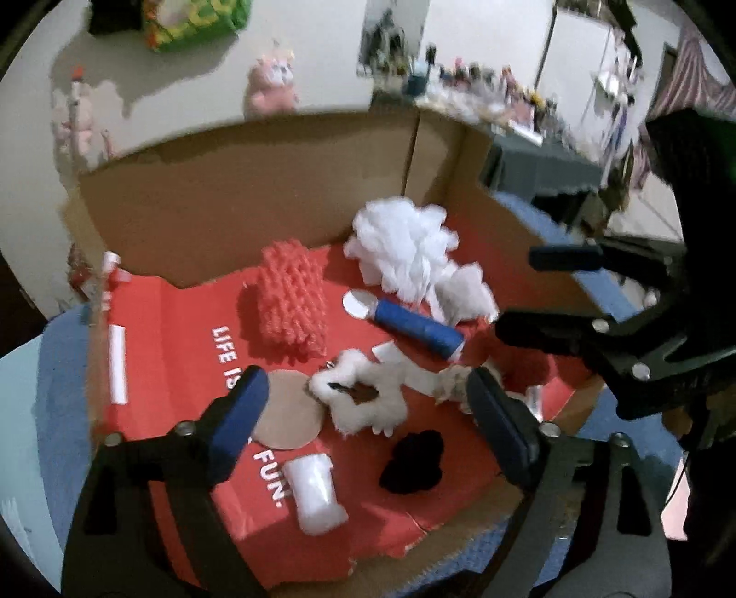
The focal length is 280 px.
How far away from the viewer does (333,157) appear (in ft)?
0.687

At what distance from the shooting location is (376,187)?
0.839 feet

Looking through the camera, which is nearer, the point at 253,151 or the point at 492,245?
the point at 253,151

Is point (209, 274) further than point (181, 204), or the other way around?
point (209, 274)

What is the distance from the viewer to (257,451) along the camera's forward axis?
0.493 feet

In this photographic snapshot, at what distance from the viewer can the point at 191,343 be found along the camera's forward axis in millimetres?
187

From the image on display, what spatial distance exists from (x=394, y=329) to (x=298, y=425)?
4.23 inches

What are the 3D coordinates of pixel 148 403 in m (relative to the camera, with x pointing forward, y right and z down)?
(0.130, -0.137, 0.069)

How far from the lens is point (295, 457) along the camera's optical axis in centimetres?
15.2

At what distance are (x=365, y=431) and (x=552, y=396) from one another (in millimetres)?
167

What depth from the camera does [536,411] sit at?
18.0 cm

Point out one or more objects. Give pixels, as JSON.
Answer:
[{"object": "fluffy white clip", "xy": [360, 397]}]

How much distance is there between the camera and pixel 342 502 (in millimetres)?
135

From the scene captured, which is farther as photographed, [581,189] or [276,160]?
[581,189]

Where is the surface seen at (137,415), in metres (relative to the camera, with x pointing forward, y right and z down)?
(0.120, -0.139, 0.075)

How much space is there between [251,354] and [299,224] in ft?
0.394

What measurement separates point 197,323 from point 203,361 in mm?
37

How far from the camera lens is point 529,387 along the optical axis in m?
0.188
